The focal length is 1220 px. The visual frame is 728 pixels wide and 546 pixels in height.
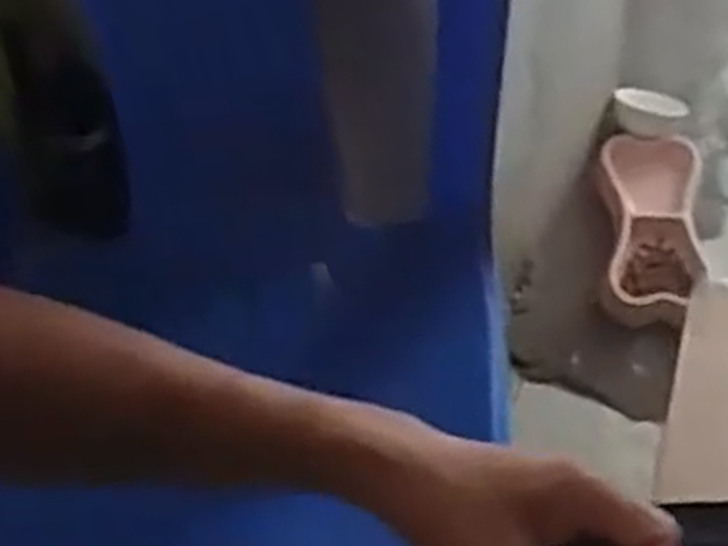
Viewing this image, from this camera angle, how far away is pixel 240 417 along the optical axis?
0.535 m

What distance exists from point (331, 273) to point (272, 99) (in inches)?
6.22

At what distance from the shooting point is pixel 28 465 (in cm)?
53.9

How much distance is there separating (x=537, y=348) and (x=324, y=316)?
486mm

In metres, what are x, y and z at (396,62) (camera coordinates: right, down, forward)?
(0.021, -0.134, 0.783)

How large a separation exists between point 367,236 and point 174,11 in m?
0.211

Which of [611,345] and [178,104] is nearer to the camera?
[178,104]

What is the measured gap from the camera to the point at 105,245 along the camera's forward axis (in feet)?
2.922

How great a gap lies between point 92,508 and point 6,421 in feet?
0.702

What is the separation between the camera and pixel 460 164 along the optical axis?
0.824 metres

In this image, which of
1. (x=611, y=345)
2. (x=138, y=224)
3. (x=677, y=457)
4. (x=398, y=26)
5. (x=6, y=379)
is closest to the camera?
(x=6, y=379)

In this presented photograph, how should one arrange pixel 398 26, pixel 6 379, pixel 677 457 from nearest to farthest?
pixel 6 379, pixel 677 457, pixel 398 26

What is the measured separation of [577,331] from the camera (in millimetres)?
1339

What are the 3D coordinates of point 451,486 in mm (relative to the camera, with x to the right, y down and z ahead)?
(38, 93, 532)

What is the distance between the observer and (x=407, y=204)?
2.793 feet

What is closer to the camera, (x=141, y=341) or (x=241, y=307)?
(x=141, y=341)

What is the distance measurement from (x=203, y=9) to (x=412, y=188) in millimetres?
184

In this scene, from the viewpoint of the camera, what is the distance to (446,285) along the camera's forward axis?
2.888 ft

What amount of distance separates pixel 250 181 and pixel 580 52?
49.7 centimetres

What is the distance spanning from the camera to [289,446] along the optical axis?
1.753 ft

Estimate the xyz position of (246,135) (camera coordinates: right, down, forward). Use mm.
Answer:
(-77, -91, 810)

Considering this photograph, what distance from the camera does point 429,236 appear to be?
2.839ft

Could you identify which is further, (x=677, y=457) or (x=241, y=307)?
(x=241, y=307)
